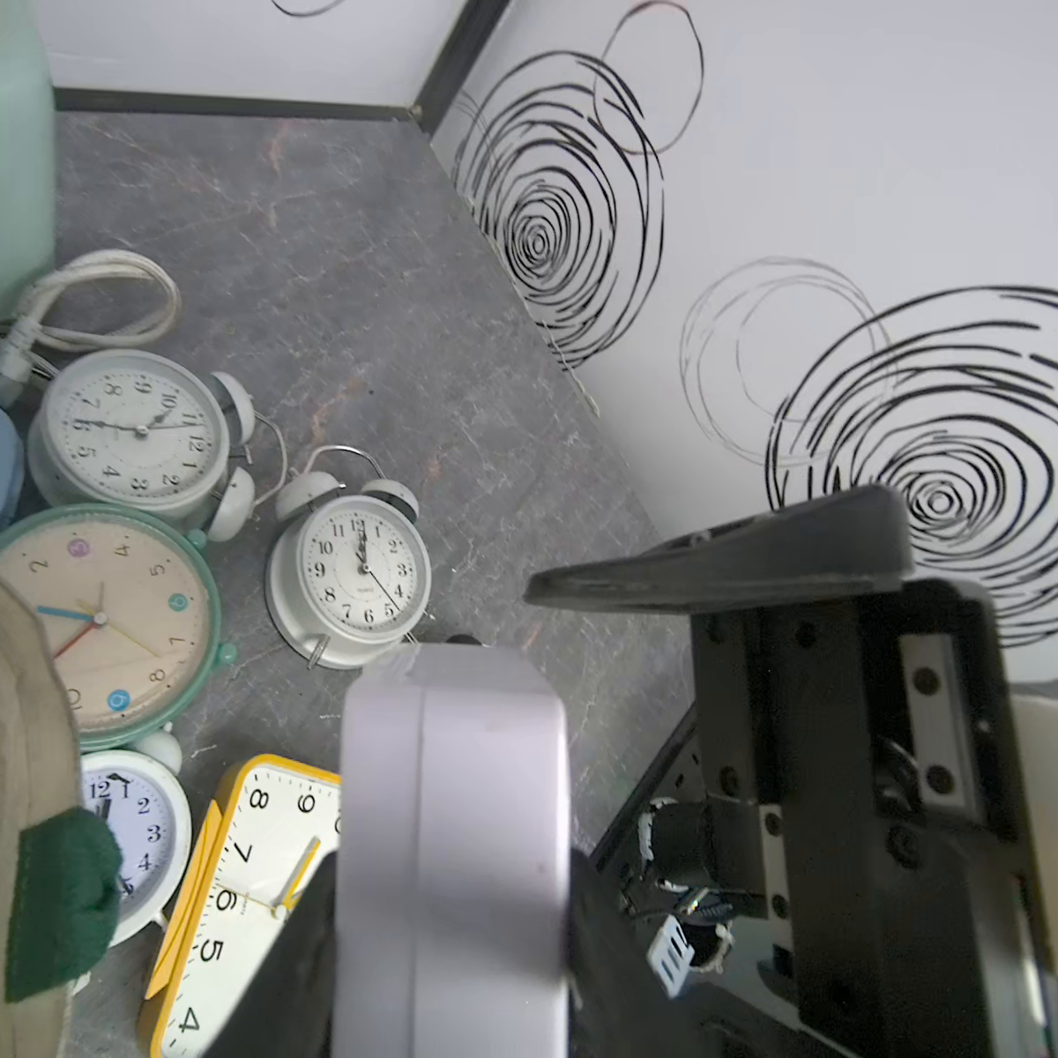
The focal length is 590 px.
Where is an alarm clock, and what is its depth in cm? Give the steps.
Position in the image: (448, 853)
Endpoints: (340, 850), (568, 853)
Size in the image = √((568 - 340)² + (853 - 850)²) = 228 px
Actual size ≈ 3.0 cm
Depth = focal length × actual size / size in the image = 590 × 3.0 / 228 = 7.8 cm
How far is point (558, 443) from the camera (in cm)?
65.7
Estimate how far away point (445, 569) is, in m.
0.52
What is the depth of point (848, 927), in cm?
13.9
